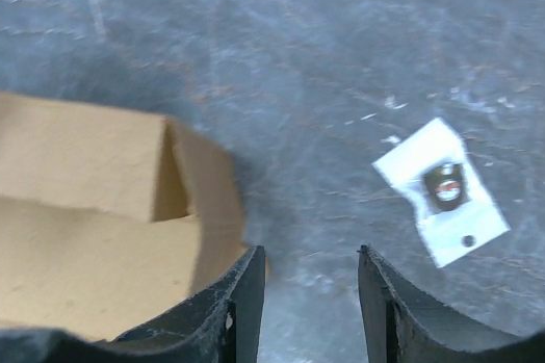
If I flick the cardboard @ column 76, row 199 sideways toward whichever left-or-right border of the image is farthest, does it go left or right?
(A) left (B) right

(B) right

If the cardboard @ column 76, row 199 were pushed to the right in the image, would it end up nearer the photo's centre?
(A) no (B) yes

(B) yes

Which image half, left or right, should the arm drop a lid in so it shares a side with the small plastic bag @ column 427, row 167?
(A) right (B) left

(A) right

